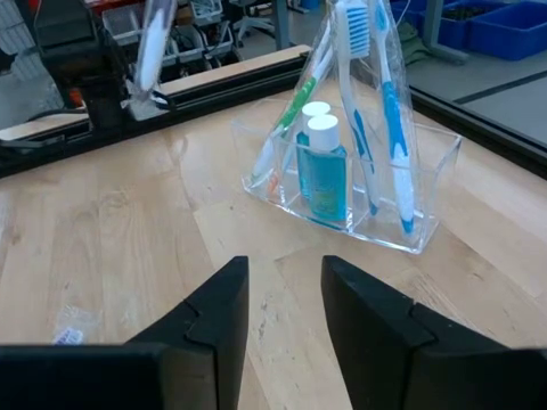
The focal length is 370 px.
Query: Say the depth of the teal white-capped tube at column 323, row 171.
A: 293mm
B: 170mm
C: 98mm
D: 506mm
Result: A
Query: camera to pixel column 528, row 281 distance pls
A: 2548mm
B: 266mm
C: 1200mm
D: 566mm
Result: B
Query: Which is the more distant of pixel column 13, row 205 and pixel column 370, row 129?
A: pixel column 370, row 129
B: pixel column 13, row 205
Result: B
